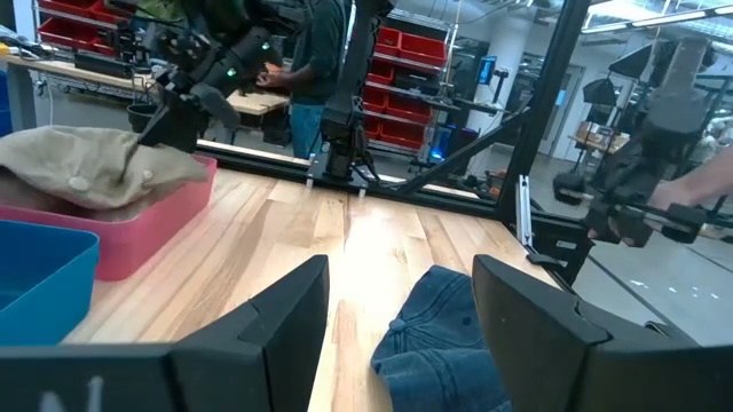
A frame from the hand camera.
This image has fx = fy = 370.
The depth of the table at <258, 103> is 2268 mm.
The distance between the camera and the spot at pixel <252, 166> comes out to 785 mm.
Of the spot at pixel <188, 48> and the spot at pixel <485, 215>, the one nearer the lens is the spot at pixel <188, 48>.
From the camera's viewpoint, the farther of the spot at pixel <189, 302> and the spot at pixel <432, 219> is the spot at pixel <432, 219>.
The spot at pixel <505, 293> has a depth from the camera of 85 mm.
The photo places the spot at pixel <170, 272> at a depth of 399 mm.
